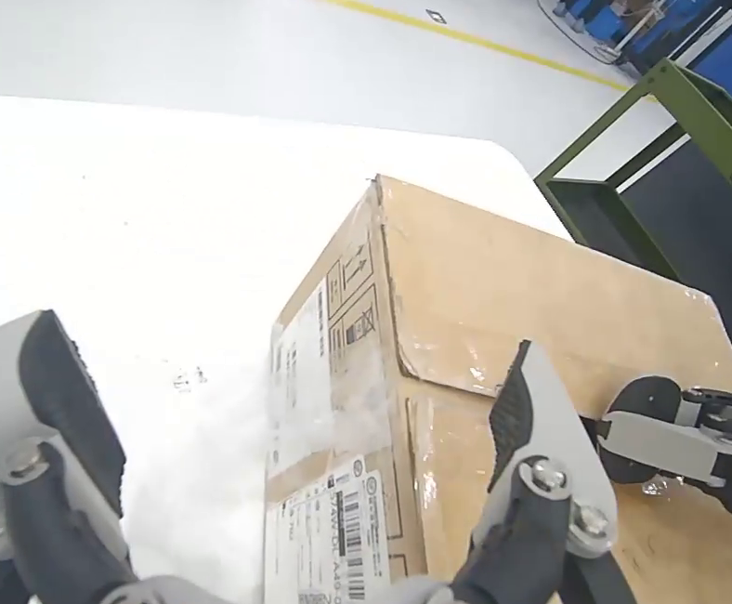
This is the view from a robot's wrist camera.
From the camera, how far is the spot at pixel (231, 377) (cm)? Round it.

The depth is 32 cm.

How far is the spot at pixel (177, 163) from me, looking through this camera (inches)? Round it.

16 in from the camera.

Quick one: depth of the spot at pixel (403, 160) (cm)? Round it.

Close to 59 cm.

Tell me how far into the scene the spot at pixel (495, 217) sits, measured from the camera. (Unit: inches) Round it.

10 in.

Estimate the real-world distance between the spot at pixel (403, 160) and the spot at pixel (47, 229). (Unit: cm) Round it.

I get 42 cm.

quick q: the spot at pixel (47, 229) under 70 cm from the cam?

yes

